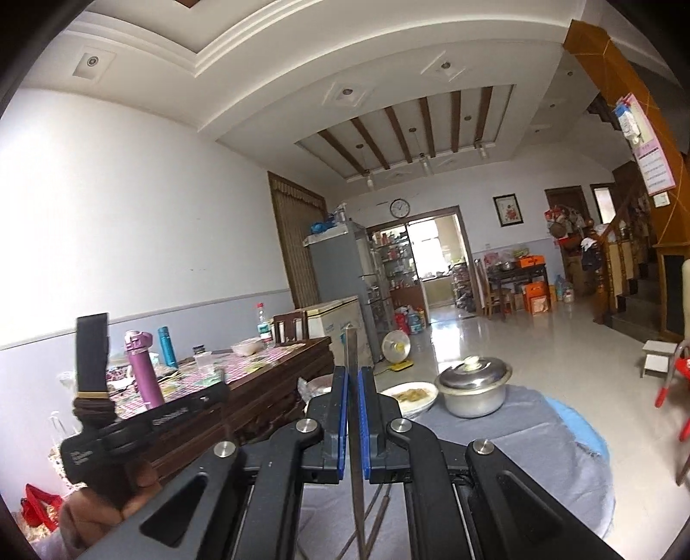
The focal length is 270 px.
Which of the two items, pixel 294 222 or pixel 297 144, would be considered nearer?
pixel 297 144

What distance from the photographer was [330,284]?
335.7cm

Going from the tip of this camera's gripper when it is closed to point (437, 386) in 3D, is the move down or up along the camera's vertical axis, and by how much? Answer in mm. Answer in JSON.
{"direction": "down", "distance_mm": 183}

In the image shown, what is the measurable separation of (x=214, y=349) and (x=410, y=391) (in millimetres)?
1504

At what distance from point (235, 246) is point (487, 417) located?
224.8cm

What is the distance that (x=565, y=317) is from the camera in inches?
107.14

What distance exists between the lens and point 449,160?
375.4 cm

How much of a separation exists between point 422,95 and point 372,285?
2.478 metres

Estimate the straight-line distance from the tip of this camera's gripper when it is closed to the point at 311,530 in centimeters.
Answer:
43.0

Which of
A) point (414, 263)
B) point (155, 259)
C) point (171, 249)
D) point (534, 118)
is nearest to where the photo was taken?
point (155, 259)

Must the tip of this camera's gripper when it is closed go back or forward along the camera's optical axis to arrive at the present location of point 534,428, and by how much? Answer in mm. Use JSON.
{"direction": "forward", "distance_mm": 317}

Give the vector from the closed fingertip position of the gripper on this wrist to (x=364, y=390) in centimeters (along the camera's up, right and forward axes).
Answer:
(0.2, 0.5, -2.8)

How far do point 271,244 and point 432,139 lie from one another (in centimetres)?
261.3

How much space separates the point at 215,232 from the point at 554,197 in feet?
17.747

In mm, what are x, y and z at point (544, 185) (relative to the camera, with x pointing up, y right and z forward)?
(2219, 3634, 3601)

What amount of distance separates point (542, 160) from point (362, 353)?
4.860 m

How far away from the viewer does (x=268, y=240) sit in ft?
8.752

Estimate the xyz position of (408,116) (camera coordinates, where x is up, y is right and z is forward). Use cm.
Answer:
(220.9, 68.7, 249.9)

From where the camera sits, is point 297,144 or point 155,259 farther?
point 297,144

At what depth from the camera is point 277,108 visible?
1.830m

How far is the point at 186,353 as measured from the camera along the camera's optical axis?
59.18 inches

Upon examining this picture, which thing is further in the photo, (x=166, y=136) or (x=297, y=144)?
(x=297, y=144)

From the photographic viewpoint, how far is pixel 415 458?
0.206 ft

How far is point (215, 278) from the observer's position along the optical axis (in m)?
1.895

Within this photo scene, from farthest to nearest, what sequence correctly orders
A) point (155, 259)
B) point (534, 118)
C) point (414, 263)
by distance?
point (414, 263), point (534, 118), point (155, 259)

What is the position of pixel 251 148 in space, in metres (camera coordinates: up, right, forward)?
(1.680, -1.059, 2.364)

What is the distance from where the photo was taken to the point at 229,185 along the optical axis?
7.096 feet
